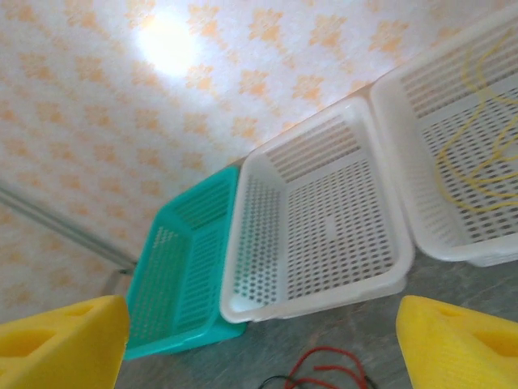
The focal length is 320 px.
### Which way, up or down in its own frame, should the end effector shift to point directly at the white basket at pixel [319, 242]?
down

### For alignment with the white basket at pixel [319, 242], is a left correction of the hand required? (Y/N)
N

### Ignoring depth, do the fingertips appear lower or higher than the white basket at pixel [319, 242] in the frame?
lower

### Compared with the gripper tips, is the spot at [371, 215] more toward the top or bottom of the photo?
top

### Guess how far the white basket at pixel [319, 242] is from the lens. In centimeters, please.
52.6 cm

